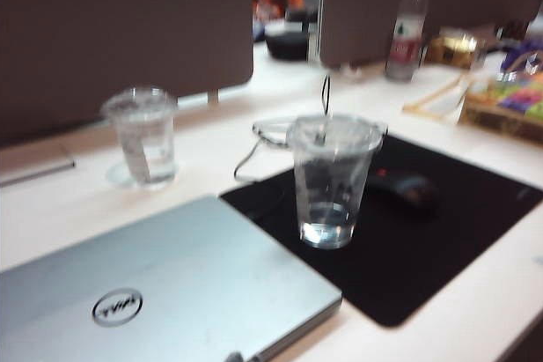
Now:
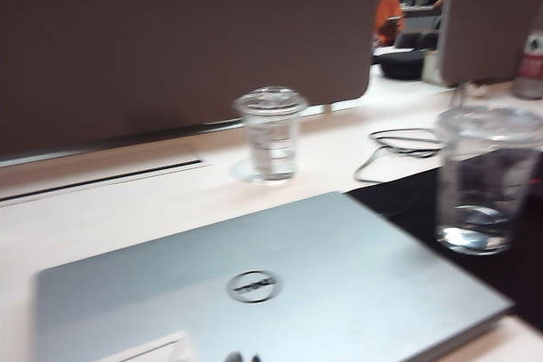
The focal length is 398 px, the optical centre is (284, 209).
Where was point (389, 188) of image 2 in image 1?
[261, 187]
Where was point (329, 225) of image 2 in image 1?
[199, 232]
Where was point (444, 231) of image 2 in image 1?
[302, 228]
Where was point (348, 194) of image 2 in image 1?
[222, 197]
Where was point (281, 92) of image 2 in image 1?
[150, 93]
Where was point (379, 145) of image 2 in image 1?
[260, 139]
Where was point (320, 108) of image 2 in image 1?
[207, 96]
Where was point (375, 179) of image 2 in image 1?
[254, 175]
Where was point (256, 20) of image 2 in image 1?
[123, 12]
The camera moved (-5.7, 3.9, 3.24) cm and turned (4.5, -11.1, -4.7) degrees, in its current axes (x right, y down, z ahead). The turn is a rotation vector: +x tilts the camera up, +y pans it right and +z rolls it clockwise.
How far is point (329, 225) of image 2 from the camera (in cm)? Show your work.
Same point in image 1: (199, 232)
Lens distortion: small
Without the rotation = (199, 232) rotated by (-4.5, 11.1, 4.7) degrees = (274, 259)
Parallax in x = 274 - 329 = -55 px
Pixels from centre = 274 - 284 = -10 px
Depth = (focal length · move right - pixels from centre · move ahead) / parallax = (398 · (-5.7) - (-10) · 3.24) / (-55) = (-2268.6 - (-32.4)) / (-55) = -2236.2 / (-55) = 40.7 cm
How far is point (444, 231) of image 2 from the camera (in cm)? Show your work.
Same point in image 1: (302, 228)
Lens distortion: small
Without the rotation = (302, 228) rotated by (-4.5, 11.1, 4.7) degrees = (378, 265)
Parallax in x = 378 - 444 = -66 px
Pixels from centre = 378 - 284 = 94 px
Depth = (focal length · move right - pixels from centre · move ahead) / parallax = (398 · (-5.7) - 94 · 3.24) / (-66) = (-2268.6 - 304.56) / (-66) = -2573.16 / (-66) = 39.0 cm
